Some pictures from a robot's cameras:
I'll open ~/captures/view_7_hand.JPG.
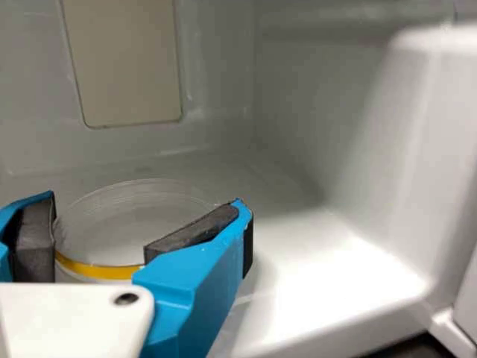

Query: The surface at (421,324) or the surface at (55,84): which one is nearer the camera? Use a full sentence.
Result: Of the surface at (421,324) and the surface at (55,84), the shallower in depth is the surface at (421,324).
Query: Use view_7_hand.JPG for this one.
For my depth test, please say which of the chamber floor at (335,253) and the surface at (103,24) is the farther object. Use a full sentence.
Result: Of the pair the chamber floor at (335,253) and the surface at (103,24), the one farther out is the surface at (103,24).
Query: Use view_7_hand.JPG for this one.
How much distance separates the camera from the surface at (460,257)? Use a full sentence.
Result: The surface at (460,257) sits 175 mm from the camera.
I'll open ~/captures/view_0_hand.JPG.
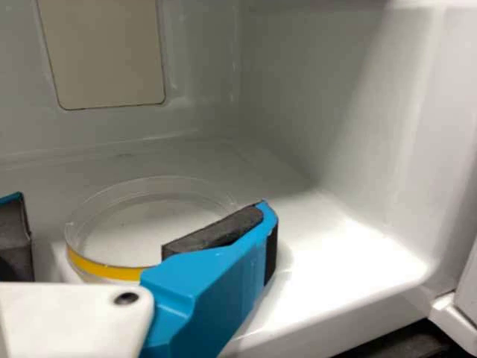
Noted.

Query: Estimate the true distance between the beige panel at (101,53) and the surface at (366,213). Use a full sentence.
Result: The beige panel at (101,53) and the surface at (366,213) are 265 mm apart.
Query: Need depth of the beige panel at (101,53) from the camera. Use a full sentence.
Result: The depth of the beige panel at (101,53) is 309 mm.
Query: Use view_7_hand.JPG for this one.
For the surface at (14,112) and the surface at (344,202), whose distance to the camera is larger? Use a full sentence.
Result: Between the surface at (14,112) and the surface at (344,202), the greater distance from the camera belongs to the surface at (14,112).
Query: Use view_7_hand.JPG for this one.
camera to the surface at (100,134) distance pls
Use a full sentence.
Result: The surface at (100,134) appears at a camera distance of 345 mm.
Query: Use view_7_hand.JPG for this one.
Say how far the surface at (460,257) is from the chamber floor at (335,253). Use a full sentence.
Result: The surface at (460,257) and the chamber floor at (335,253) are 70 mm apart.
